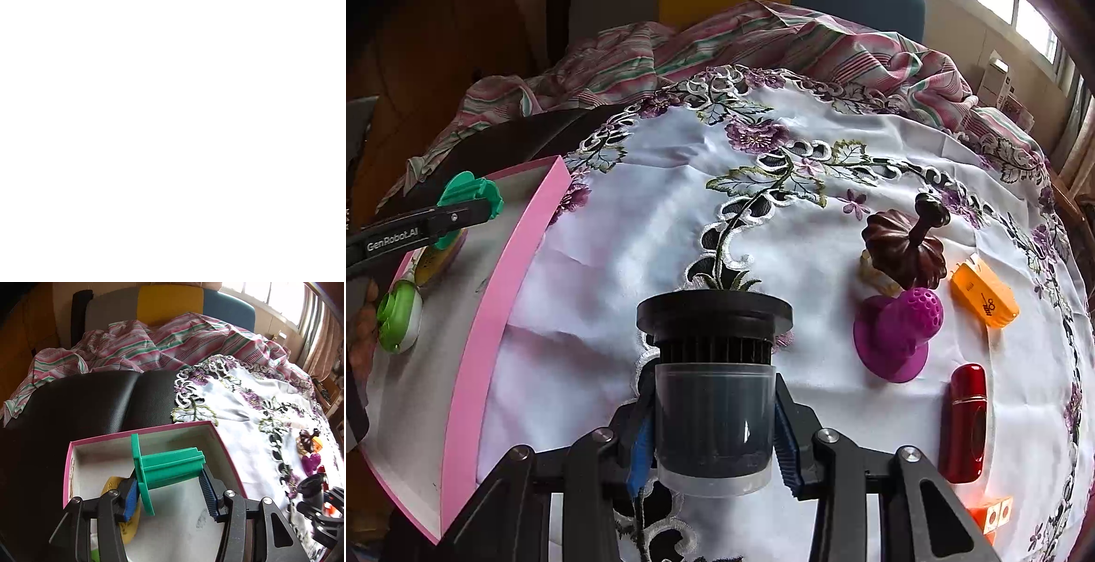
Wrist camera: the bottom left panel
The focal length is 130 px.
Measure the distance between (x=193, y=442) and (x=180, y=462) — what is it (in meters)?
0.069

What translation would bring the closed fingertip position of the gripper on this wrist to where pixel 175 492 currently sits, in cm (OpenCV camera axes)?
(0.5, 3.2, 0.6)

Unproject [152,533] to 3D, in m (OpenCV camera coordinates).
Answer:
(-0.020, 0.104, 0.108)

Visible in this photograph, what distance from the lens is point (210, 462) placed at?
160mm

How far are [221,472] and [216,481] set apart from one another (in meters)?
0.069

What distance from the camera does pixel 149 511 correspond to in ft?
0.274

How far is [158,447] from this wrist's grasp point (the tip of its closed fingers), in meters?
0.042

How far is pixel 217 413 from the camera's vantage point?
222 mm

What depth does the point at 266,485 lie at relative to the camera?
148 mm

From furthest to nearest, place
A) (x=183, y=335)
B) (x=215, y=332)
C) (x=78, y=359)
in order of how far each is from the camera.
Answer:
(x=183, y=335) → (x=215, y=332) → (x=78, y=359)

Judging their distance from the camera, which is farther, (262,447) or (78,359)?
(78,359)

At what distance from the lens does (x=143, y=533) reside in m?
0.107

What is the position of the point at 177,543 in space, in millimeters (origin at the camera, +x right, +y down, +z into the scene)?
(6, 115, 102)

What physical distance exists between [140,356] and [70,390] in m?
0.257

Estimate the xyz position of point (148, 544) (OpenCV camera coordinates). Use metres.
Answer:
(-0.023, 0.115, 0.099)

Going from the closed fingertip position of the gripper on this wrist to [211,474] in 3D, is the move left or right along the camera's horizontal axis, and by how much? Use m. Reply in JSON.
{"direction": "right", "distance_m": 0.032}

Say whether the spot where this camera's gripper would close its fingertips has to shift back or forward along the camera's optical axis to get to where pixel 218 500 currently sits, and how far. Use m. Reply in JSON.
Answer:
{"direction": "back", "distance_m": 0.062}

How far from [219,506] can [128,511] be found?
0.179 ft

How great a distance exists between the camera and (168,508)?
125 mm

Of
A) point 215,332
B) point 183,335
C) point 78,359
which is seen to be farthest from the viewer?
point 183,335

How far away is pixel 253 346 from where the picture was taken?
329mm

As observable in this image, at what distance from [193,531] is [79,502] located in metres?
0.114

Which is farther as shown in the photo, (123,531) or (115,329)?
(115,329)

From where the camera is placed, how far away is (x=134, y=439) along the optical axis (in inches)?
4.09

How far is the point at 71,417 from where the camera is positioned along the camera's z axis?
0.201 meters

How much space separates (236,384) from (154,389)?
0.203m

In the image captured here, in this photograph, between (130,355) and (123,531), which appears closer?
(123,531)
